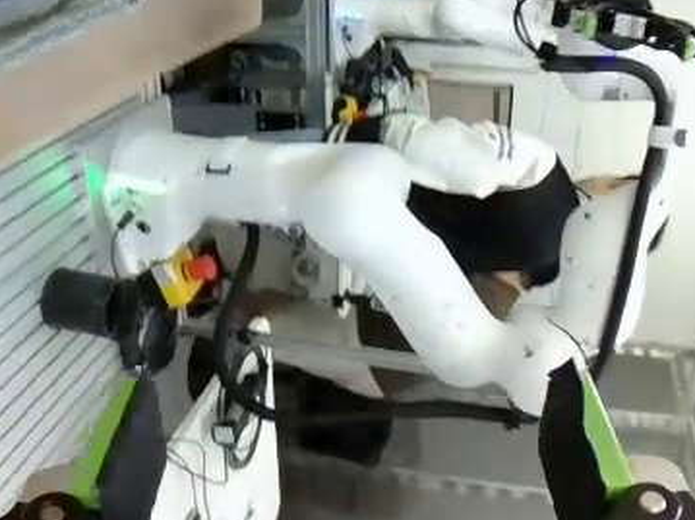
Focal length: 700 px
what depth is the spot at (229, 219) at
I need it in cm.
92.1
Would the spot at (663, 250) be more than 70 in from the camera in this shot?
Yes
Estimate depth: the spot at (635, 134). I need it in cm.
328.7
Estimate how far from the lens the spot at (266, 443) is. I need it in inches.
56.6
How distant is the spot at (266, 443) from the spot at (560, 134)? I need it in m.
2.532
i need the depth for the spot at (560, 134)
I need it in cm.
339.6
